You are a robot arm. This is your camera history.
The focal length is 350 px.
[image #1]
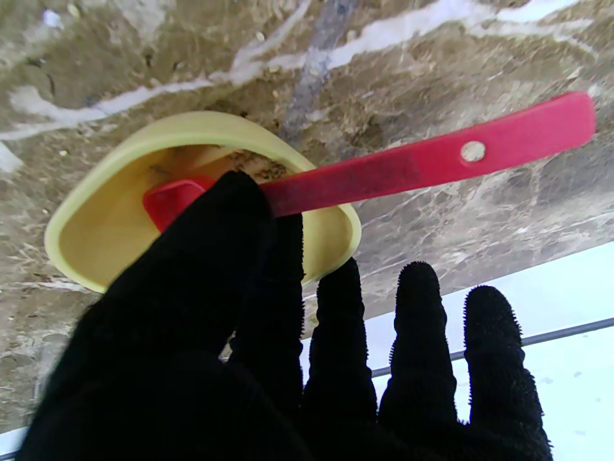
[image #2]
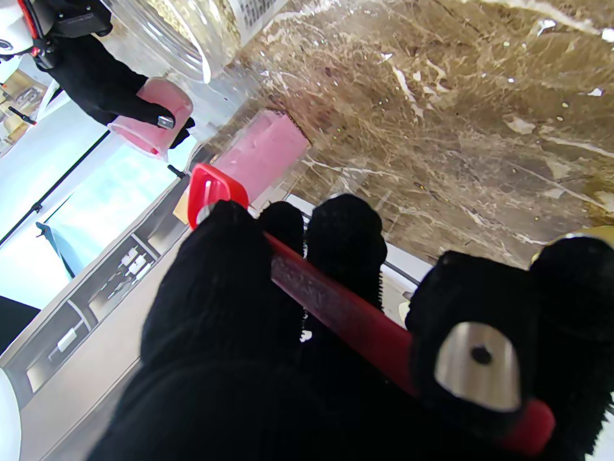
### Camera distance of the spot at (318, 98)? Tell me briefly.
Somewhere near 30.4 cm.

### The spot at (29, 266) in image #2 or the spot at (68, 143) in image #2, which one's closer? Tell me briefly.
The spot at (68, 143) in image #2 is nearer the lens.

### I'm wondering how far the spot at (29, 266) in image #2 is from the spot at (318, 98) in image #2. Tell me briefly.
I get 343.5 cm.

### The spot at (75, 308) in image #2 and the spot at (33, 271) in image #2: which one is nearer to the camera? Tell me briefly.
Closer: the spot at (75, 308) in image #2

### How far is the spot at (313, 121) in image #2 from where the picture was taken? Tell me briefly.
Close to 34.9 cm.

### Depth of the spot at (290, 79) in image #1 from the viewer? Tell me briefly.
Its depth is about 12.5 cm.

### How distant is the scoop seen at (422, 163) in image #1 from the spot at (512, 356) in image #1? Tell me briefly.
Around 7.0 cm, point to point.

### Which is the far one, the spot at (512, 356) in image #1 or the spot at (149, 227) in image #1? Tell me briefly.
That would be the spot at (149, 227) in image #1.

